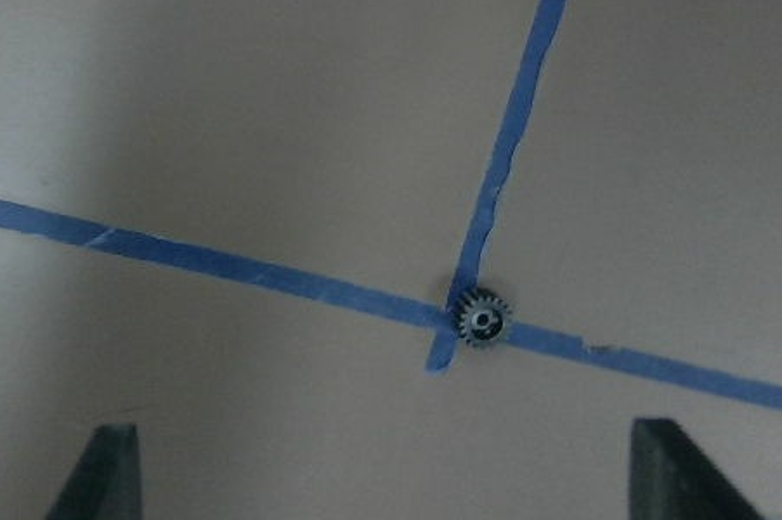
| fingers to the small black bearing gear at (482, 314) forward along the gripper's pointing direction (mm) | 149 |
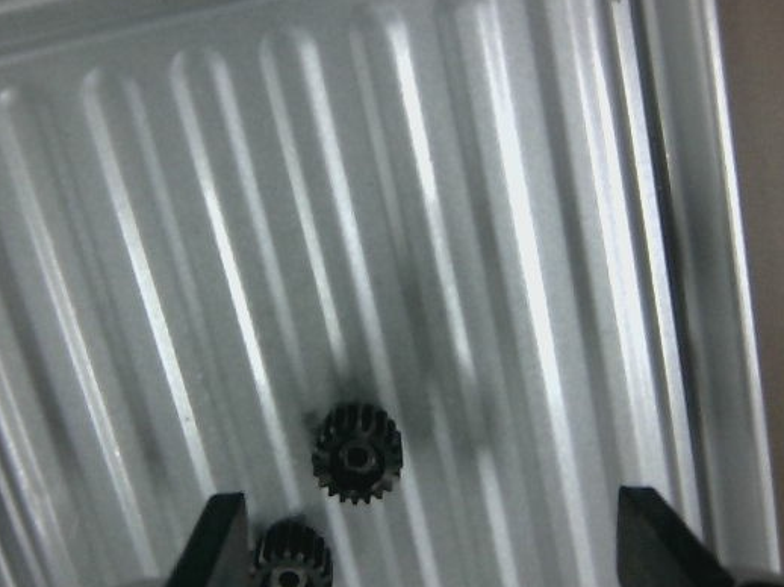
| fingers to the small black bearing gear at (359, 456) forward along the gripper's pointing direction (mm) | 9 |
